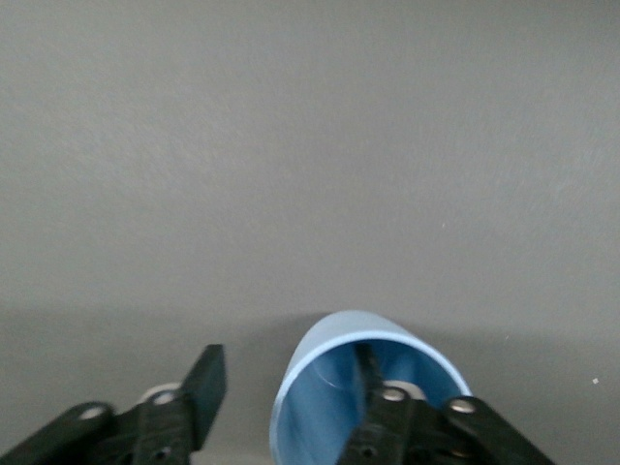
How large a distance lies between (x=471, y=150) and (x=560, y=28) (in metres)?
0.101

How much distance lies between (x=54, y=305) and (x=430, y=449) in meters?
0.248

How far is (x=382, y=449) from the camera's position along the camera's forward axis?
0.085 metres

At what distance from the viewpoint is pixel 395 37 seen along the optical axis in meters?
0.247

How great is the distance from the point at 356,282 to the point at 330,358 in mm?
52

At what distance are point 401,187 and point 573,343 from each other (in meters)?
0.154

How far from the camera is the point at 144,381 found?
0.806 feet

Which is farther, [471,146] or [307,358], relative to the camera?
[471,146]

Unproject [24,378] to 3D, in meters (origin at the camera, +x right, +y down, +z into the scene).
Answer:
(-0.190, 0.093, 0.245)

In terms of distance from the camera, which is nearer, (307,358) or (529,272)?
(307,358)

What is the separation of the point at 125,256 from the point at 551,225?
0.926 feet

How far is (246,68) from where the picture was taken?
0.809ft

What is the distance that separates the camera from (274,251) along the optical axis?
246 millimetres

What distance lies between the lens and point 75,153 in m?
0.246

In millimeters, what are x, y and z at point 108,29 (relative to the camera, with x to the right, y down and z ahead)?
(-135, -137, 246)

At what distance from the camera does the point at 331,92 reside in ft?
0.810

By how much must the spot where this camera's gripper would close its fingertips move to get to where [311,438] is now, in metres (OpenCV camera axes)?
(0.010, 0.032, 0.010)

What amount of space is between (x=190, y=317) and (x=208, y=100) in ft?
0.470

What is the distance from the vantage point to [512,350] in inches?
9.70

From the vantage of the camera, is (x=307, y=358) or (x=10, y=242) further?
(x=10, y=242)

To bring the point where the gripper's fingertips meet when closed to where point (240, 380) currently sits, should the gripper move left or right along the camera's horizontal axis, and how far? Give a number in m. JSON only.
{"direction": "left", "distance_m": 0.037}

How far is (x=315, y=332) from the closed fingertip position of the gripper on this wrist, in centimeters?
4.7

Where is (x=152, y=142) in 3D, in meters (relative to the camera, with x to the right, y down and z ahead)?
(-0.106, -0.062, 0.246)

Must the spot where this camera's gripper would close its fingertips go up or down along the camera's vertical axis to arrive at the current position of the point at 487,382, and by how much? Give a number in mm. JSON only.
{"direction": "down", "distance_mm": 34}

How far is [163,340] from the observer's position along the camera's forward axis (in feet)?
0.807
